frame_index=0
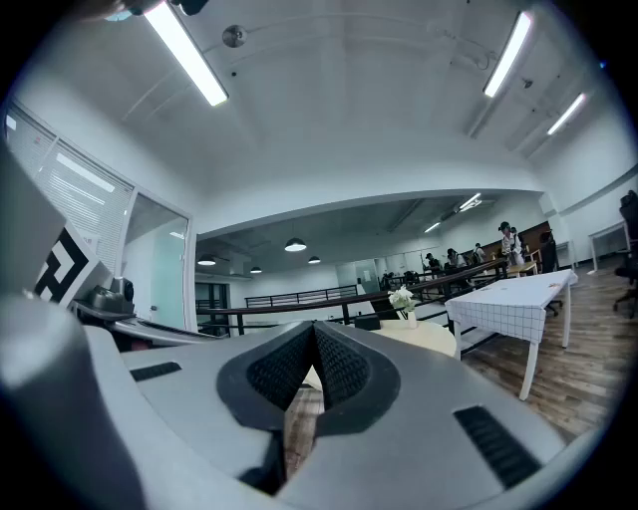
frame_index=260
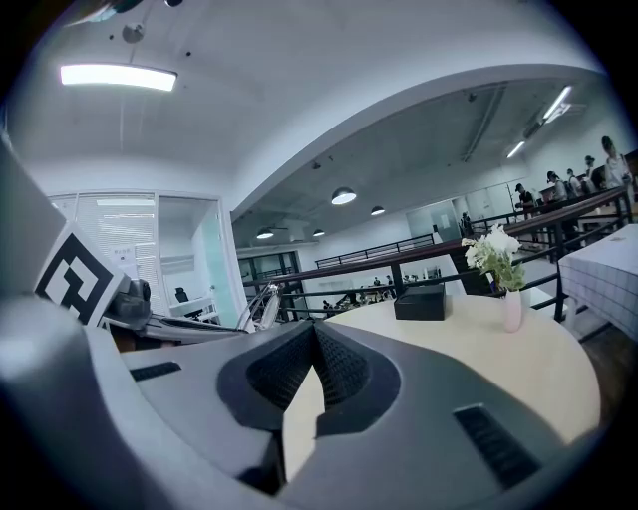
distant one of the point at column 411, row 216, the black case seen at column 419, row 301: The point at column 411, row 216
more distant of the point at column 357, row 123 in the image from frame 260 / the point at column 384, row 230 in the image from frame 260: The point at column 384, row 230 in the image from frame 260
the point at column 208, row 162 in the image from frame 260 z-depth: 1.9 meters
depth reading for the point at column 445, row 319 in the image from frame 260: 0.4 meters
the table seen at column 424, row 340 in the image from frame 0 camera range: 0.7 meters
